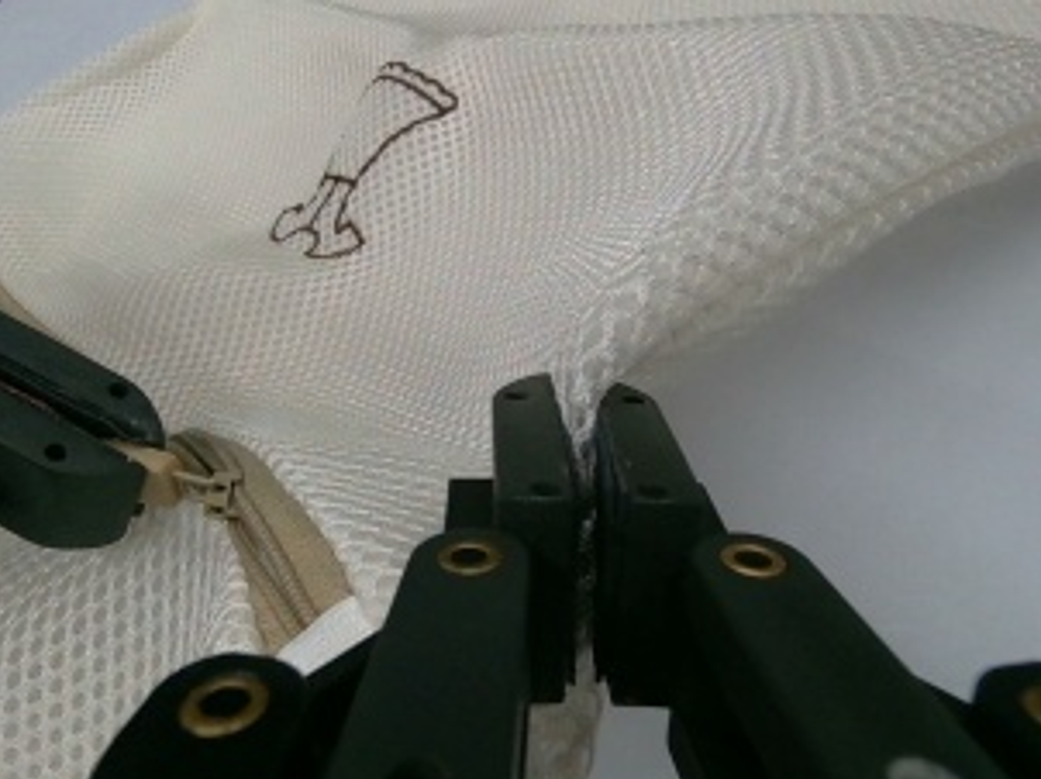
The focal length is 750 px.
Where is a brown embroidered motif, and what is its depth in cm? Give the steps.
Position in the image: (408, 101)
Endpoints: (305, 252), (427, 77)
Size in the image = √((427 − 305)² + (252 − 77)²) = 213 px
True size ≈ 7.0 cm
Distance from the camera = focal length × true size ÷ size in the image = 750 × 7.0 ÷ 213 = 24.6 cm
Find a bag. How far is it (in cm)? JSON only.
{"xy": [342, 211], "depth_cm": 23.6}
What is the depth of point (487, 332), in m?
0.200
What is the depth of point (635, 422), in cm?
9.4
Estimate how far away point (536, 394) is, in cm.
10.4
